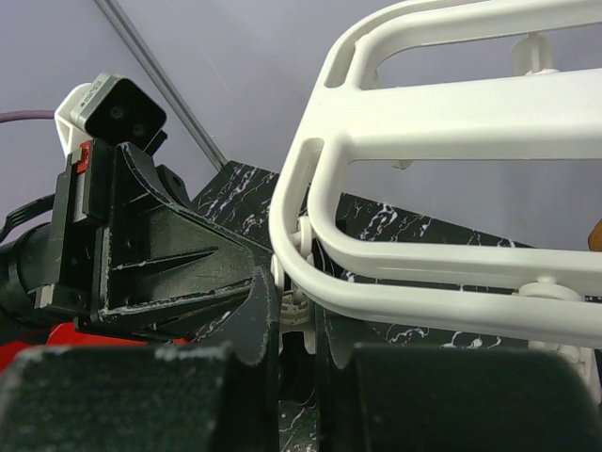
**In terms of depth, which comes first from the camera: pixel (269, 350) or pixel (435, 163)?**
pixel (269, 350)

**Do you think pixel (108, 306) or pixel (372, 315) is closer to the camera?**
pixel (372, 315)

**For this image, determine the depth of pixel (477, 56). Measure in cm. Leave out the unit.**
38.5

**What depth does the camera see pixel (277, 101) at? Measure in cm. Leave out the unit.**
66.0

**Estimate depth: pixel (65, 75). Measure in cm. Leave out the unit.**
72.2

